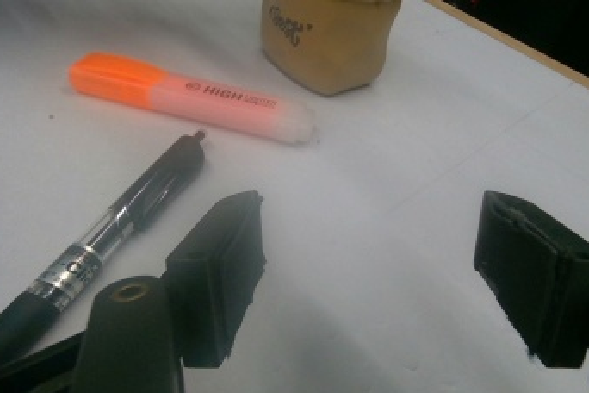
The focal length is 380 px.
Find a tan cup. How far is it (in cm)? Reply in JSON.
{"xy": [324, 35], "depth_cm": 20.6}
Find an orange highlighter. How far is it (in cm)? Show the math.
Pixel: (111, 76)
Edge pixels: (73, 67), (312, 127)
Size in pixels = √((312 - 73)² + (127 - 67)²) = 246 px
Actual size ≈ 11.9 cm
Depth = focal length × actual size / size in pixels = 380 × 11.9 / 246 = 18.4 cm
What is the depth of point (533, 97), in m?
0.300
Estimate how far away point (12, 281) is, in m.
0.119
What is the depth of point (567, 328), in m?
0.071
